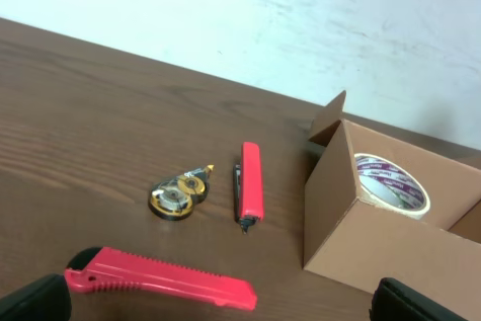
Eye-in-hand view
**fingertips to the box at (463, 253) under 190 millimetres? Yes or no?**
No

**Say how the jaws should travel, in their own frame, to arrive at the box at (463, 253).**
Right 186 millimetres; down 88 millimetres; forward 127 millimetres

